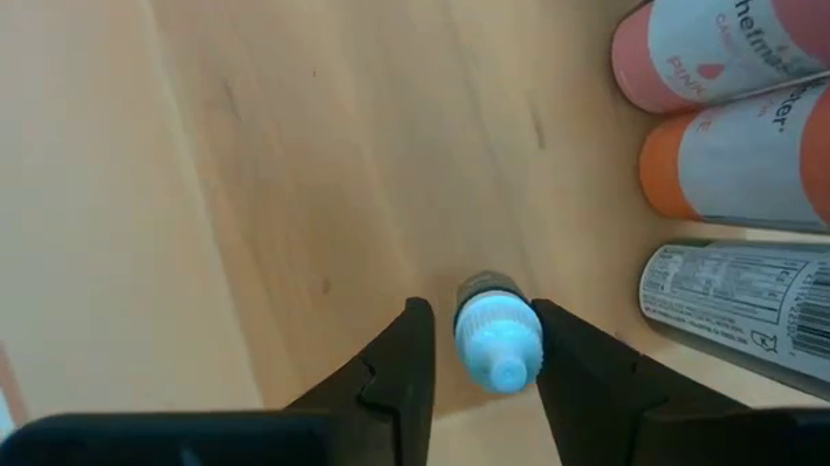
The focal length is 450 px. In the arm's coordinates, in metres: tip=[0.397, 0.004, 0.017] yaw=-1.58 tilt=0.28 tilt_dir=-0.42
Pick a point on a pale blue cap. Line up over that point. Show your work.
Pale blue cap: at (498, 330)
Where the gripper would land: (483, 314)
Gap right in the image: about -0.003 m
Gap up in the image: about 0.004 m
Image right, in the arm's axes = (cos(yaw), sin(yaw)) = (cos(-1.58), sin(-1.58)) = (-0.009, -1.000)
Image up, in the arm's axes = (-sin(yaw), cos(yaw)) = (1.000, -0.009)
Move = gap right * image right + gap up * image up = -0.003 * (-0.009, -1.000) + 0.004 * (1.000, -0.009) = (0.004, 0.003) m
New position = tip + move = (0.397, 0.004) + (0.004, 0.003) = (0.401, 0.007) m
Distance to move = sqrt(0.004^2 + 0.003^2) = 0.005 m
Lined up before moving (within 0.02 m)? 0.005 < 0.02, so yes
